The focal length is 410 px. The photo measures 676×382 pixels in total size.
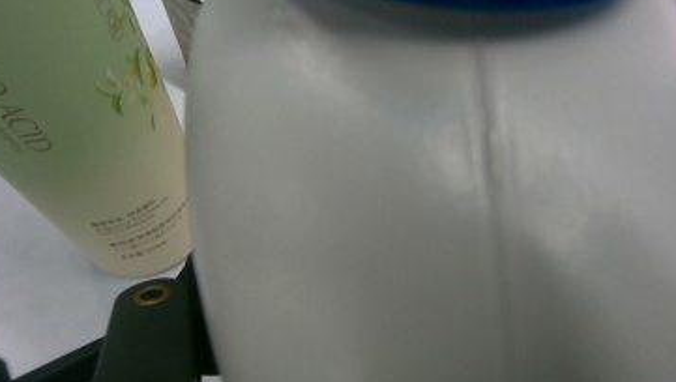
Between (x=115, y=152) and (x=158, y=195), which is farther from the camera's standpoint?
(x=158, y=195)

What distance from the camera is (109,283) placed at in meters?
0.23

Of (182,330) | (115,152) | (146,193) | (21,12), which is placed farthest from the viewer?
(146,193)

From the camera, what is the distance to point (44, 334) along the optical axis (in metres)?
0.22

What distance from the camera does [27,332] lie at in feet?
0.71

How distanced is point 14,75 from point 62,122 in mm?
22

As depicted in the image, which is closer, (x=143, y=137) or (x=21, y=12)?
(x=21, y=12)

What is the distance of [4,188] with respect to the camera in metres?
0.28

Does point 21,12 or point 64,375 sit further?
point 21,12

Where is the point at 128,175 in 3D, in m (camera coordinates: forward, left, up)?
(0.178, 0.092, 0.007)

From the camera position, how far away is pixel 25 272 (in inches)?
9.41

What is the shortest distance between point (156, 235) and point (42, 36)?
111 mm

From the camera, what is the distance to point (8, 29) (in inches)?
4.67

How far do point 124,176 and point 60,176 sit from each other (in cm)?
2.3

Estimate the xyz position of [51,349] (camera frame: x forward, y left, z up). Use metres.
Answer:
(0.213, 0.151, -0.083)

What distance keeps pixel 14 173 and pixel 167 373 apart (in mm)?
151

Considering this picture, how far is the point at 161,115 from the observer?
184 mm

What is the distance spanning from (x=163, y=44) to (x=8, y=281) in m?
0.24

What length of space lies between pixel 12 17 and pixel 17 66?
15mm

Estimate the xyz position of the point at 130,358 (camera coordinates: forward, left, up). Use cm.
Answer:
(5.8, 3.0, -2.4)

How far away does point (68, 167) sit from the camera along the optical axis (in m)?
0.16

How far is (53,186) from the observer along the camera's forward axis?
0.543 ft

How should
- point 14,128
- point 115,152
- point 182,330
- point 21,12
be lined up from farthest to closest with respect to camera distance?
point 115,152
point 14,128
point 21,12
point 182,330
